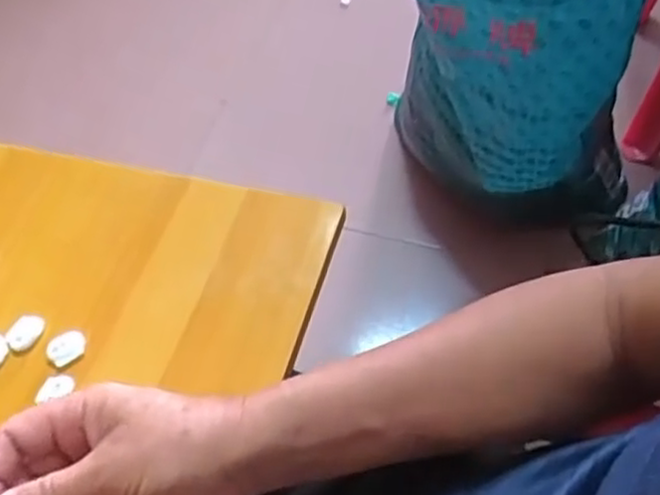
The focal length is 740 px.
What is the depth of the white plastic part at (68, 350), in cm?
47.4
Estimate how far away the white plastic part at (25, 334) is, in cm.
47.9
